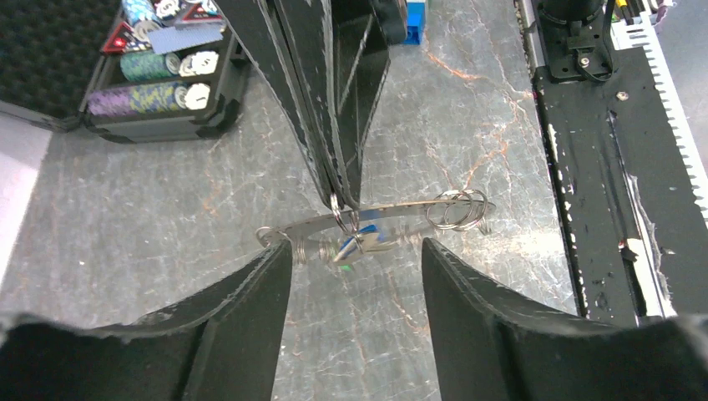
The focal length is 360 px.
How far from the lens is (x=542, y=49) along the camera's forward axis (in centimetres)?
42.4

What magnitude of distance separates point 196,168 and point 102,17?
296mm

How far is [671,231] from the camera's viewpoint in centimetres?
33.1

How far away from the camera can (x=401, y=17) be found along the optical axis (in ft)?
0.518

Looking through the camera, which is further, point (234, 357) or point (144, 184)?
point (144, 184)

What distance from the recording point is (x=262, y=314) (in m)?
0.102

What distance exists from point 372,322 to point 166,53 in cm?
41.9

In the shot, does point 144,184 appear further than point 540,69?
Yes

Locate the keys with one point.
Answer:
[361, 242]

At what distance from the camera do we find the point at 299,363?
0.366m

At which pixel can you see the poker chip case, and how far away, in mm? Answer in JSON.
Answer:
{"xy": [159, 83], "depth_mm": 449}

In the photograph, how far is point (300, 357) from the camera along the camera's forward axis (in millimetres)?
368

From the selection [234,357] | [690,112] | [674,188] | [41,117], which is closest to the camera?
[234,357]

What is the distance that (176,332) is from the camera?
6.1 centimetres

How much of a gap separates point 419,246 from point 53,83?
20.91 inches

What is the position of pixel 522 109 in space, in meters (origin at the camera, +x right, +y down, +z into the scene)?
(0.184, -0.105, 0.408)

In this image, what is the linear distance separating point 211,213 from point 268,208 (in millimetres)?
77

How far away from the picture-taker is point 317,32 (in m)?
0.117

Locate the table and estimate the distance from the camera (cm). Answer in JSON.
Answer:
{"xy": [150, 218], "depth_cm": 46.7}

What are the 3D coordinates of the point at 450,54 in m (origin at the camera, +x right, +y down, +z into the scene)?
(0.114, -0.185, 0.454)
